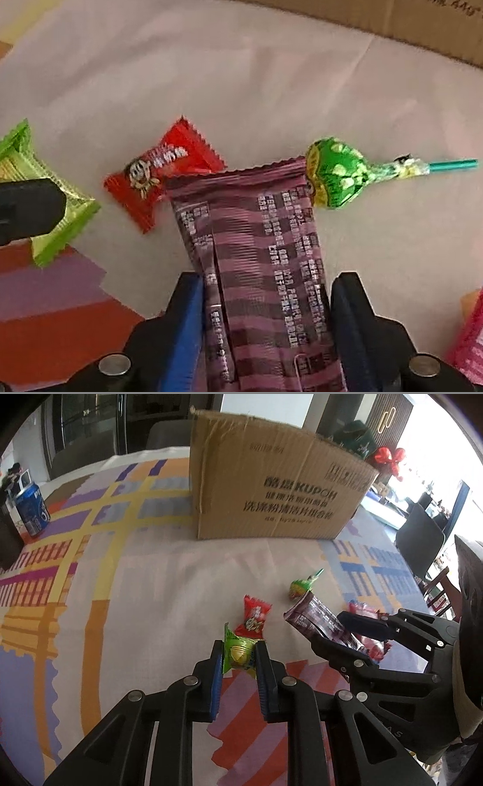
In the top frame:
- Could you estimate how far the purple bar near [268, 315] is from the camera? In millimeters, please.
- The camera is 109 millimeters from the purple bar near [268, 315].
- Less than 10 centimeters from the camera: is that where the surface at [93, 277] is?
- No
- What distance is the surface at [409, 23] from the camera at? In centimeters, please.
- Estimated at 18.4 centimeters.
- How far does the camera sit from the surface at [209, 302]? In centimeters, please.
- It's 11.1 centimeters away.
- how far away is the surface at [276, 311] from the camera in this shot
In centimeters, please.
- Estimated at 11.0 centimeters.
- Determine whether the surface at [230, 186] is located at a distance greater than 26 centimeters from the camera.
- No
